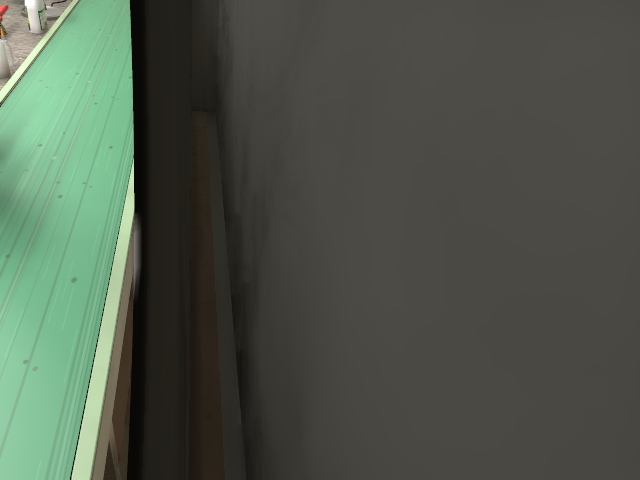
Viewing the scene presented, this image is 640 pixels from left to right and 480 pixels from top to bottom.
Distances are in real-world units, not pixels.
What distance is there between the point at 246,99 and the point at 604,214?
1379 millimetres

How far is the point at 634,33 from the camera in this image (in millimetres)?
181

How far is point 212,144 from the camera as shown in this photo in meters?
3.009

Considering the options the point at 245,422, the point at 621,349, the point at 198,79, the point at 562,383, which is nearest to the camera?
the point at 621,349

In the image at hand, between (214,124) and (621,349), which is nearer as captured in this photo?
(621,349)

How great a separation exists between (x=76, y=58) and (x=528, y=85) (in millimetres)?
1762

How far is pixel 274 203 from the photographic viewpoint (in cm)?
96.4

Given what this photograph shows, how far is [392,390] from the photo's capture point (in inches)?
15.61

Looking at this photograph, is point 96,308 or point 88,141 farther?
point 88,141

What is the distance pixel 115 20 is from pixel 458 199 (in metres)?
2.177

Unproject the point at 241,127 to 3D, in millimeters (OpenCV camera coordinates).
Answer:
(-257, -369, 1611)

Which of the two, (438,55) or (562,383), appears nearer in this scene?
(562,383)

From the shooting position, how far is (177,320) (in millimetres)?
62

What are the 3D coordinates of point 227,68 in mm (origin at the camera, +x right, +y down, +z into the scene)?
(-426, -790, 2263)

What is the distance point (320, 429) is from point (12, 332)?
48.7 cm

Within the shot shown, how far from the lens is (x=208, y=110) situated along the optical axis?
3374mm

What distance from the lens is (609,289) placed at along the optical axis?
192mm

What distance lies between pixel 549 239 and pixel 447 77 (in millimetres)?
139

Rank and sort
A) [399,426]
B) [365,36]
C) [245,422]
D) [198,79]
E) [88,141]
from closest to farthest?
[399,426], [365,36], [88,141], [245,422], [198,79]

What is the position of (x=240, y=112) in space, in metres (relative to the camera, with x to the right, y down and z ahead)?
(-0.266, -0.427, 1.647)

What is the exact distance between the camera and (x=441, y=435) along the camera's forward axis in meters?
0.319

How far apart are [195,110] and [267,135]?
8.209 ft

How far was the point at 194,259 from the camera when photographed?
2.137 meters
